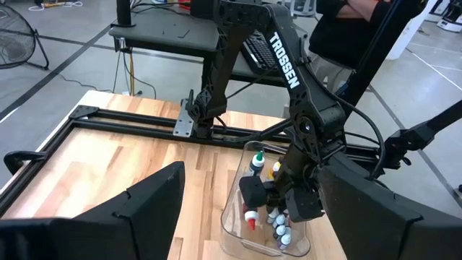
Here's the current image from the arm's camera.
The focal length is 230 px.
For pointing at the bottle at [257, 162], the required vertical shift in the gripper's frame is down.
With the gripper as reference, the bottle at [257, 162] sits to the right.
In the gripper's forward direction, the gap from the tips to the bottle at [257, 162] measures 0.388 m.
